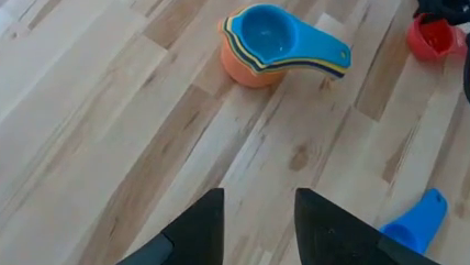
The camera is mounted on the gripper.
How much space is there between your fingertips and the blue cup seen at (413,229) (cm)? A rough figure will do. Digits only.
35

